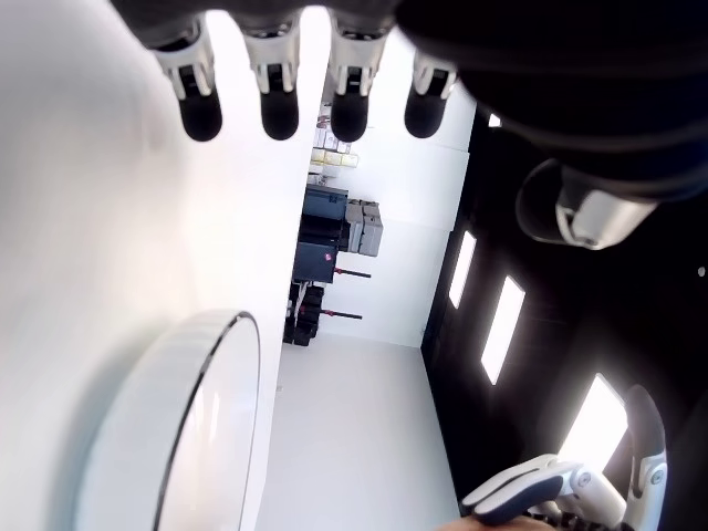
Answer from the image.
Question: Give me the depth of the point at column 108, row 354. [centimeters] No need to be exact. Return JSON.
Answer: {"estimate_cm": 12}

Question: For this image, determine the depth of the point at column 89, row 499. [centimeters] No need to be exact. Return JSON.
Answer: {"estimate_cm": 9}

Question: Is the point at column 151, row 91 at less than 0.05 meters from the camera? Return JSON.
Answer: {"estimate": false}

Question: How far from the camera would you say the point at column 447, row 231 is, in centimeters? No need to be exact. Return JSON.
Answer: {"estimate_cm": 424}

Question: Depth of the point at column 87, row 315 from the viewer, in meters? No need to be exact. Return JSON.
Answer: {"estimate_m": 0.11}

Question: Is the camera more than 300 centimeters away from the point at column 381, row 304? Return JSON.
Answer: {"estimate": true}

